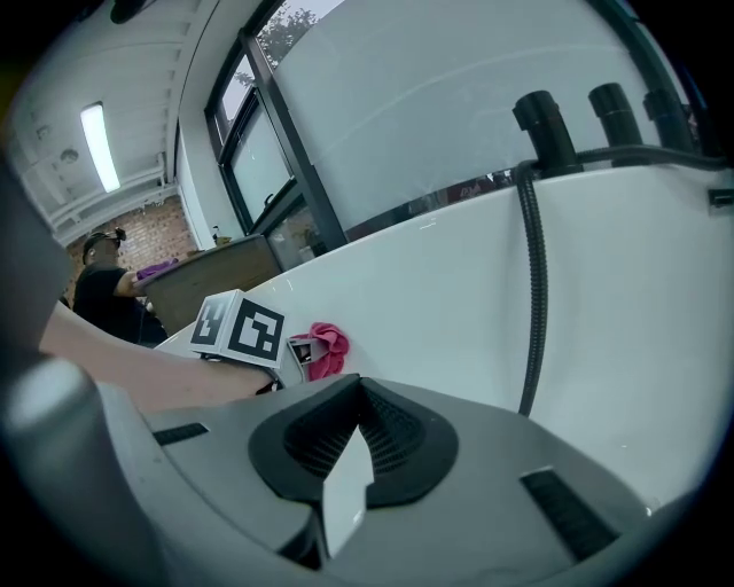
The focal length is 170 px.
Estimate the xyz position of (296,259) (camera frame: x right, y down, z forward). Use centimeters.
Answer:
(-52.5, -22.6, 127.8)

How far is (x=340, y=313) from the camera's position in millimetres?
262

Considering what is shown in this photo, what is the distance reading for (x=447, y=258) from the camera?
0.505 feet

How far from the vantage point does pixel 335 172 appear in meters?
0.75

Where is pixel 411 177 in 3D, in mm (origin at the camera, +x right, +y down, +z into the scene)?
(183, -441, 603)

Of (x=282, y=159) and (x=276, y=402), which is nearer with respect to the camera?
(x=276, y=402)

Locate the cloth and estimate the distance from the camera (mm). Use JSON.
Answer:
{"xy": [335, 334], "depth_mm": 271}

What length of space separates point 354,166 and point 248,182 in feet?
3.56

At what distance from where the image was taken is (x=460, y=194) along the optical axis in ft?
1.79

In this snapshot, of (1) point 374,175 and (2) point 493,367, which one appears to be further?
(1) point 374,175

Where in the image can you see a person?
[109, 287]

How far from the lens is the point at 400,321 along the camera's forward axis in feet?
0.67

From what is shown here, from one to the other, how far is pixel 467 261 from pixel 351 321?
172 mm

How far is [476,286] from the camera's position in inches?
5.69

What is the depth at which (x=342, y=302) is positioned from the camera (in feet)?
0.83

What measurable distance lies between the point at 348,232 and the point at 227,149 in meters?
1.46

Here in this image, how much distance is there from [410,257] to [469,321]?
0.09 m

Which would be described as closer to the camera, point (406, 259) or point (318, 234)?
point (406, 259)

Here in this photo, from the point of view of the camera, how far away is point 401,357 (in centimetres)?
21.6
